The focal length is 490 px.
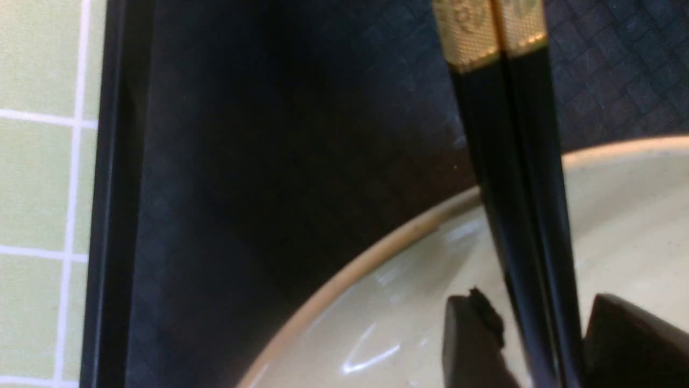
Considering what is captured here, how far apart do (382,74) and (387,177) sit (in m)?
0.03

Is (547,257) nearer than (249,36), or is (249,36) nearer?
(547,257)

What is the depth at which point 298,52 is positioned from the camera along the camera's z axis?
16.2 centimetres

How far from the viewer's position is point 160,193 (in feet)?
0.54

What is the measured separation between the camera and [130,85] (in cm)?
16.1

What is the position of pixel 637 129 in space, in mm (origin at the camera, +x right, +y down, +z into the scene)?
(98, -25, 170)

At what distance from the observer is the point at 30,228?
0.556ft

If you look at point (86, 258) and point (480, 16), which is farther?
point (86, 258)

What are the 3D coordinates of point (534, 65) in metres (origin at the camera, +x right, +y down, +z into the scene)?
(0.027, -0.021, 0.074)

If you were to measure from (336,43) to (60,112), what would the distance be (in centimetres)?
9.6

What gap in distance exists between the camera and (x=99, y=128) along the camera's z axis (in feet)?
0.54

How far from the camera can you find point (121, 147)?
6.42 inches

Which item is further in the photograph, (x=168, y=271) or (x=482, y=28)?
(x=168, y=271)

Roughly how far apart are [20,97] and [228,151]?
0.07 m

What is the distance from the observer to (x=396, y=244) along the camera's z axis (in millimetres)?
130

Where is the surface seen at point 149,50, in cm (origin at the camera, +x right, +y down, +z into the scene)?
(-6.7, -5.0, 16.0)

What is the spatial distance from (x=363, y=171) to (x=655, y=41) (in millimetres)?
109

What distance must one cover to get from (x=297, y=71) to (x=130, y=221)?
76 mm

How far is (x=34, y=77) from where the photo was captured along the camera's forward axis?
6.47 inches

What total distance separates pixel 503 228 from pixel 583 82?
0.11 m

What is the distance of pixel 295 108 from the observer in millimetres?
164
